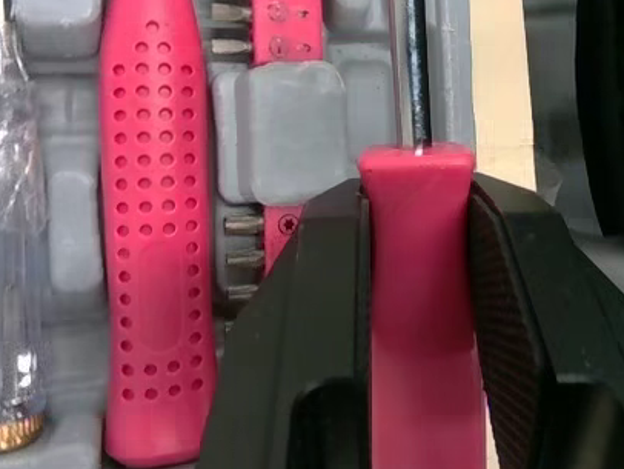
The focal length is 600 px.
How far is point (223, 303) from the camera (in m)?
0.134
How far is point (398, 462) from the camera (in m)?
0.093
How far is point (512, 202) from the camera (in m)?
0.081
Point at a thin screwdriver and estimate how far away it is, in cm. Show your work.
Location: (151, 66)
Endpoints: (100, 122), (206, 120)
Size in pixels = sqrt((206 - 100)^2 + (122 - 120)^2) = 106 px
Actual size ≈ 2.1 cm
Distance from the camera = focal length * actual size / size in pixels = 600 * 2.1 / 106 = 11.9 cm
